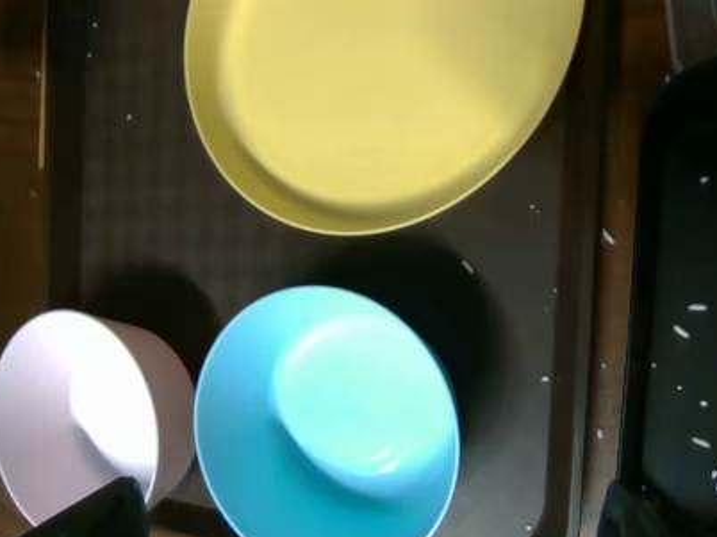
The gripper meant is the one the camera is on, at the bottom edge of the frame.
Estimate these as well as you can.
In a straight line, how far is the light-blue bowl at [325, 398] from the fingertips?
18.8 cm

Give me the fingertip distance to the black tray at [170, 252].
25.9 cm

